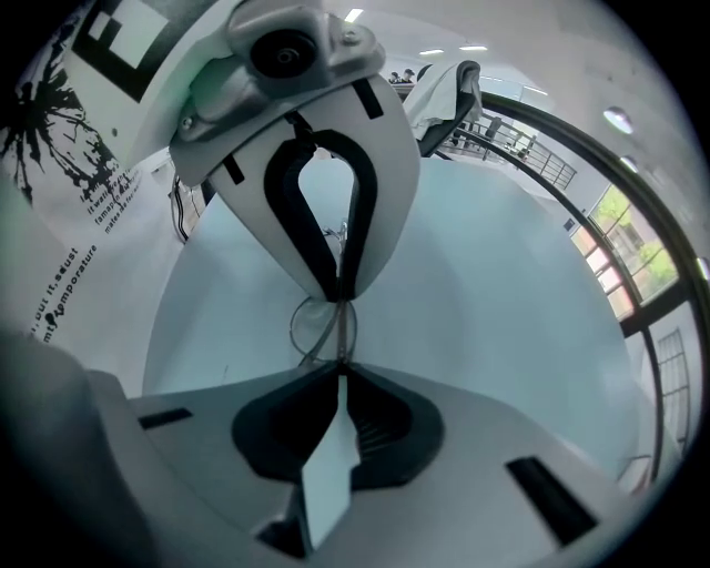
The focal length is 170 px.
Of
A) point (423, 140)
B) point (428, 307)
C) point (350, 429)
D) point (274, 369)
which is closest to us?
point (350, 429)

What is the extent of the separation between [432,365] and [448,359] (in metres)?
0.02

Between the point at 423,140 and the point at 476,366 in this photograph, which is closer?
the point at 476,366

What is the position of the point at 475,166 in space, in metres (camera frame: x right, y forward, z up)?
(0.374, 0.357, 0.337)

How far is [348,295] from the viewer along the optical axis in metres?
0.12

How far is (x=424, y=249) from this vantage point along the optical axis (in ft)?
0.60

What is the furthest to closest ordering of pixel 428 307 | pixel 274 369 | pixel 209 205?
pixel 209 205
pixel 428 307
pixel 274 369

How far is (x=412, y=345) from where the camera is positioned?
12.8cm

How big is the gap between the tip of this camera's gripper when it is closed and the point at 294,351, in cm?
4.2

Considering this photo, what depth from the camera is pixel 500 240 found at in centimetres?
19.5

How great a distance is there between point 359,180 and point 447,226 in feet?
0.58

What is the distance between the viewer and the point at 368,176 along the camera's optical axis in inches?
3.41

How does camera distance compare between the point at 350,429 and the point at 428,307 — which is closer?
the point at 350,429

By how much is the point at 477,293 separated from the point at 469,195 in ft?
0.75

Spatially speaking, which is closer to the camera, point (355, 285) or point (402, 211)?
point (402, 211)

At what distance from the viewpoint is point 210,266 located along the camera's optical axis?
179 millimetres

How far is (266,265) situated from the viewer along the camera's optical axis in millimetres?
176

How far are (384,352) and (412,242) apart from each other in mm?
131

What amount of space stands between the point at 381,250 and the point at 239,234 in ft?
0.67

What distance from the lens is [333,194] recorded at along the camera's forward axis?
0.813 ft

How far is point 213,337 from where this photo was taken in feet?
0.44

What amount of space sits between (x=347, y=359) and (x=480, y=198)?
1.226 ft

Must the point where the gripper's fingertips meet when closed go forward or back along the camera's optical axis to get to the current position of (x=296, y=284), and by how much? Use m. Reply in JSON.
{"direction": "forward", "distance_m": 0.056}

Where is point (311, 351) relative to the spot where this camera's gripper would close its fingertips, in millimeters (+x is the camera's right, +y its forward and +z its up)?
(-20, 17, 0)

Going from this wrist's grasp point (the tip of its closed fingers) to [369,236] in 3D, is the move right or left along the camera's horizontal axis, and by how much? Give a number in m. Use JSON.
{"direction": "right", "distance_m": 0.022}

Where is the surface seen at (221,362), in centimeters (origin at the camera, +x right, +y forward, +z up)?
(-11.2, 12.2, -7.1)

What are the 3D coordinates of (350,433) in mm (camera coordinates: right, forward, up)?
(3, 95, -106)
